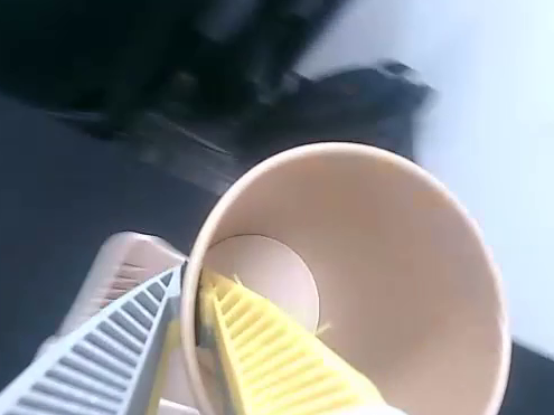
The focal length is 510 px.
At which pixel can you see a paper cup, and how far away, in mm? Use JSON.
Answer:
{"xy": [397, 292], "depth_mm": 171}

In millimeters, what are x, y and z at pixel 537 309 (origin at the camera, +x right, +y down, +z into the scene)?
(393, 153, 812)

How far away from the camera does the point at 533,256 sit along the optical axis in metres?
0.84

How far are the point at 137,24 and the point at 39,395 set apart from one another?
0.77 metres

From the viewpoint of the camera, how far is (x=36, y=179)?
41.4cm

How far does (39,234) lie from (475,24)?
0.94 m

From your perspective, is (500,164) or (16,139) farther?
(500,164)

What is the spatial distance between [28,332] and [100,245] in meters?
0.09

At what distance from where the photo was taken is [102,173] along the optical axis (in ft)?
1.47

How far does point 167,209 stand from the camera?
1.526ft

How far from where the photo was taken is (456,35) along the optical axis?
3.481ft

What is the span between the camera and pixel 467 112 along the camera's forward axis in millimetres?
1019

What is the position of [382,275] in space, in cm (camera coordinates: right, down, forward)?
(3.5, 2.3, 17.5)

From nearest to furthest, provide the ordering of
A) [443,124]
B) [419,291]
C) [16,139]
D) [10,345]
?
[419,291] → [10,345] → [16,139] → [443,124]

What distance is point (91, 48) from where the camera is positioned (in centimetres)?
76.5

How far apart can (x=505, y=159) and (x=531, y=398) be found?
47.1 cm

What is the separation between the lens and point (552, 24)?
2.925 feet

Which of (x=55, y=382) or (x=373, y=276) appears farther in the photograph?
(x=373, y=276)
